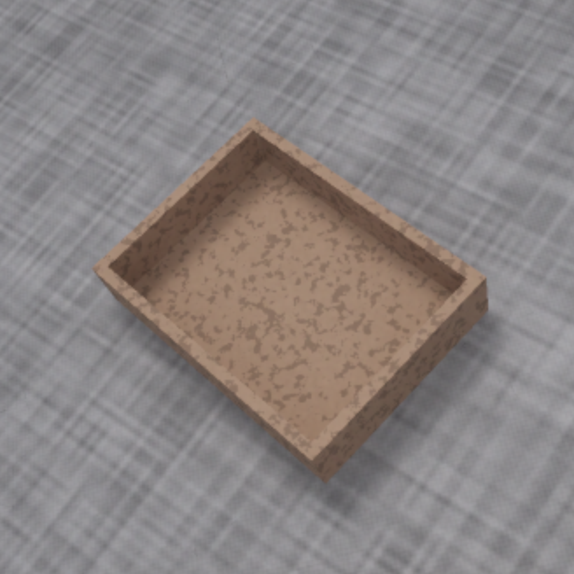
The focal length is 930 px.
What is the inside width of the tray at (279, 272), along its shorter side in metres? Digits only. 0.066
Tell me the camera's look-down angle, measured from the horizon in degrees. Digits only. 57
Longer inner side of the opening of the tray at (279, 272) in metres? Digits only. 0.092
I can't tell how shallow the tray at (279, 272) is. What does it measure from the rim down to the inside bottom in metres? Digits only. 0.016
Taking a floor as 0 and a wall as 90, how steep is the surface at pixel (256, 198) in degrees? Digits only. 0
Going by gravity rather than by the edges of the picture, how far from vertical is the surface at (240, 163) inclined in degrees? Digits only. 0
